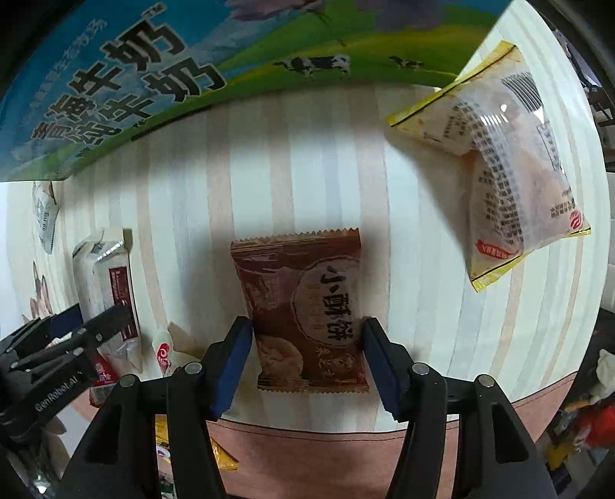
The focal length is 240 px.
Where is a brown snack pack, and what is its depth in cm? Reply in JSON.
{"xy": [300, 281], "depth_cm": 11.2}
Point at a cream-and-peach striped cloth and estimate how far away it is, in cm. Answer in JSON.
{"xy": [304, 160], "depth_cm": 11.2}
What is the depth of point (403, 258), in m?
0.116
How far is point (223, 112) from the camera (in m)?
0.111
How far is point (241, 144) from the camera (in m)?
0.114
